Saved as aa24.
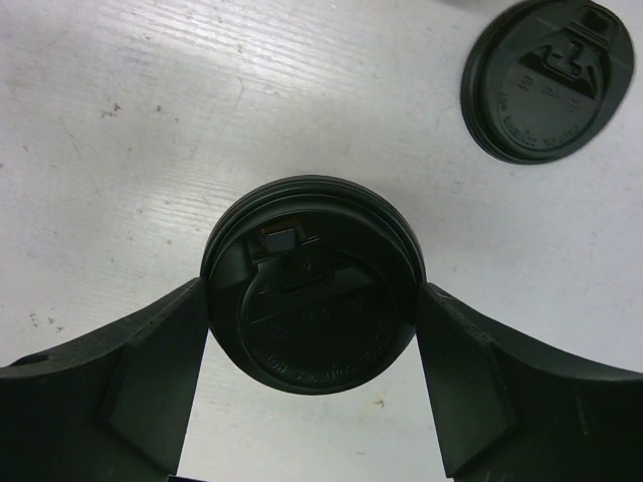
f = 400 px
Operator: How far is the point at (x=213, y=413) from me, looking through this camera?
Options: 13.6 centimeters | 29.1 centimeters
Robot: 29.1 centimeters
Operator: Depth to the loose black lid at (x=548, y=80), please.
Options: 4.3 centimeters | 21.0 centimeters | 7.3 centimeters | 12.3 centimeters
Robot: 21.0 centimeters
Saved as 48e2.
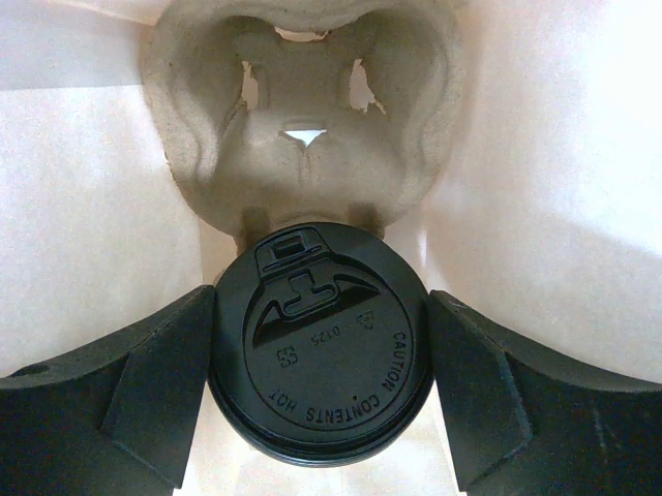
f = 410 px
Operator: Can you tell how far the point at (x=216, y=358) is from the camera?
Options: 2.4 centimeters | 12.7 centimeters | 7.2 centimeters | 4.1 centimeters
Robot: 12.7 centimeters
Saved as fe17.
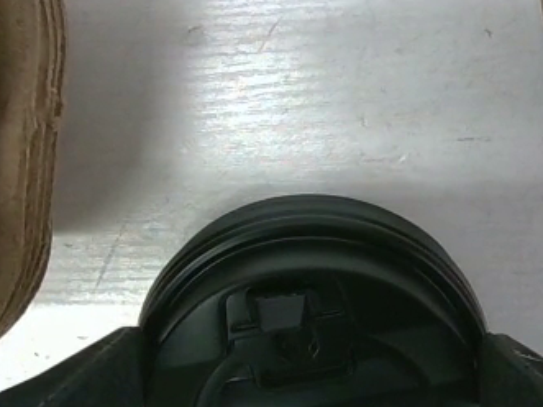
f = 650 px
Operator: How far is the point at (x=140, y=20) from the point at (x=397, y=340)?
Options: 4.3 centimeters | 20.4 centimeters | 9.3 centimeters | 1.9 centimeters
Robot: 9.3 centimeters
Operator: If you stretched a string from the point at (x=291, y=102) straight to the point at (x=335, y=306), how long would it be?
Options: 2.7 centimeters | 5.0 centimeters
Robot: 5.0 centimeters
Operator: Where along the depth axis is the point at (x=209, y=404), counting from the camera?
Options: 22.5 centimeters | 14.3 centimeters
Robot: 14.3 centimeters
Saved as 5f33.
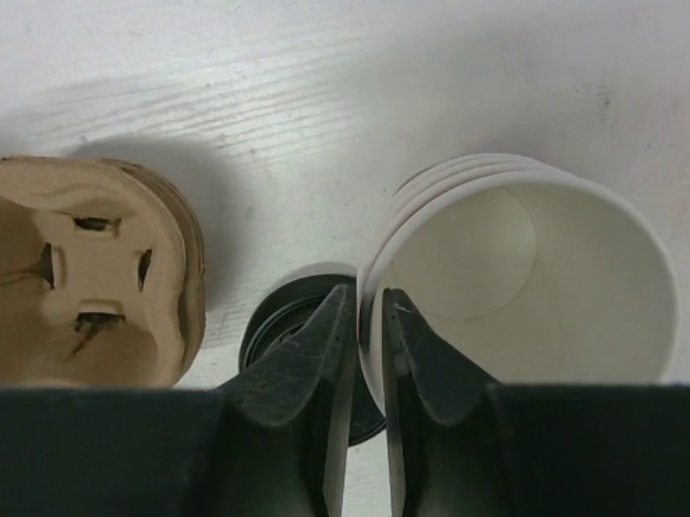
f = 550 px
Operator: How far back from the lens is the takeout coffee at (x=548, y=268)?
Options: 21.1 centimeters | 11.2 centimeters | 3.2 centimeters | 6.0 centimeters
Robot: 21.1 centimeters
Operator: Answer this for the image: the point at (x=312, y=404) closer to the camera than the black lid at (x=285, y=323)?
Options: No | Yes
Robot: Yes
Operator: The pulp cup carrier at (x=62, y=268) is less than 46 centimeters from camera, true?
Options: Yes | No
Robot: Yes
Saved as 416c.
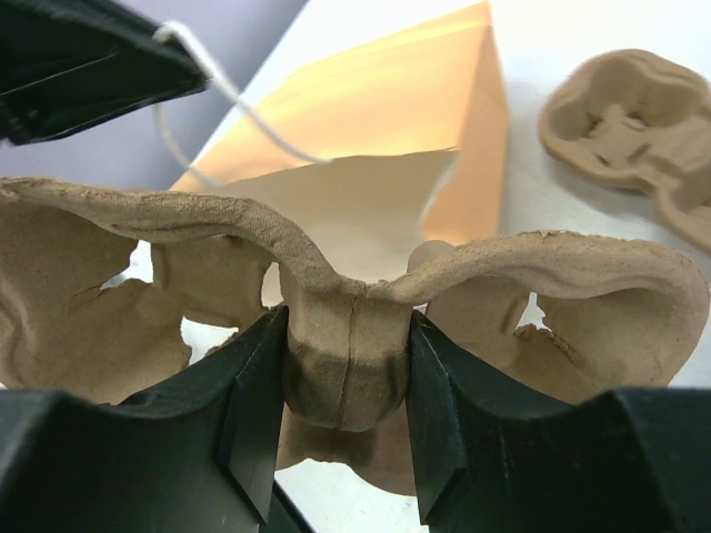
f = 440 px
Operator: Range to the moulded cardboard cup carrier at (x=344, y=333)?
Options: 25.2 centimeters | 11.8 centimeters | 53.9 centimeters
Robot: 11.8 centimeters
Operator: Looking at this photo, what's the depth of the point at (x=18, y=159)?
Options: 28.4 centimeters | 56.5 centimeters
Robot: 56.5 centimeters
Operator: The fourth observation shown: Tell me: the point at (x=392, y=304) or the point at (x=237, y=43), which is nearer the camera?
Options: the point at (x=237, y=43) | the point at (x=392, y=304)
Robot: the point at (x=392, y=304)
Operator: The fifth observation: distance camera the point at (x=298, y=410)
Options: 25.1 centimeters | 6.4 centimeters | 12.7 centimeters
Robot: 12.7 centimeters
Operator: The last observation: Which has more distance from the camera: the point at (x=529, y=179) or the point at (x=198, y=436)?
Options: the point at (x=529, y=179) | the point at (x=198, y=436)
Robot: the point at (x=529, y=179)
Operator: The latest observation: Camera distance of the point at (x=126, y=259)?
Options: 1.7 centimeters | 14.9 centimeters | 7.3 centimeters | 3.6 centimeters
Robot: 14.9 centimeters
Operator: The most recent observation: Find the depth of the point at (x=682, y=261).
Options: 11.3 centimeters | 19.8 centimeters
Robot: 11.3 centimeters
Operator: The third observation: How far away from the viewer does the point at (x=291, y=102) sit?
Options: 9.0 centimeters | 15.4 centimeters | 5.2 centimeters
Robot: 15.4 centimeters
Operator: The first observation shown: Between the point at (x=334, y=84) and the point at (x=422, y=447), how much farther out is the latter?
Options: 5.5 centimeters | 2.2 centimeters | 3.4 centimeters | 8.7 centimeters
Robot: 8.7 centimeters
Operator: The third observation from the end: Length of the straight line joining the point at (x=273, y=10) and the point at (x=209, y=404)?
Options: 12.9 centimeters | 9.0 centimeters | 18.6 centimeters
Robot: 9.0 centimeters
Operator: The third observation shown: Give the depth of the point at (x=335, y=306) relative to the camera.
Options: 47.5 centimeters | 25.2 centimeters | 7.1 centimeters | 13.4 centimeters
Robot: 13.4 centimeters
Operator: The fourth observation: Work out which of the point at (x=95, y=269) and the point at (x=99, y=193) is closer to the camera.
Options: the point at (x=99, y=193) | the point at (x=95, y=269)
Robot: the point at (x=99, y=193)
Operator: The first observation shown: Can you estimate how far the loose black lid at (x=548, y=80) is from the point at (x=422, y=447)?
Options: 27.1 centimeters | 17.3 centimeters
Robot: 27.1 centimeters
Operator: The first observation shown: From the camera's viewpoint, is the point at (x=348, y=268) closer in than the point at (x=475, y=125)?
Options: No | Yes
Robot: Yes
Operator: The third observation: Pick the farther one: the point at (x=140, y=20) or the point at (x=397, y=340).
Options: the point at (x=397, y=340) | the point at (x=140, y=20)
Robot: the point at (x=140, y=20)
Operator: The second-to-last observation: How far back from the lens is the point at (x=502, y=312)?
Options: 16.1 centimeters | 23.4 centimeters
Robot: 23.4 centimeters
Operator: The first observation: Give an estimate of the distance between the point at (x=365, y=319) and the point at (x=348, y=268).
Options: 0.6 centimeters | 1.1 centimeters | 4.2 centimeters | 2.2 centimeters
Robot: 2.2 centimeters
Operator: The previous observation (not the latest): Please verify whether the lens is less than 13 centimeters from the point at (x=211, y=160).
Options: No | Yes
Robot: No
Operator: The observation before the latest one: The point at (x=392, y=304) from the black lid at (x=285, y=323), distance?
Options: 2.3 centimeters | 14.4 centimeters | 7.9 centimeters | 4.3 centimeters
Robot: 14.4 centimeters
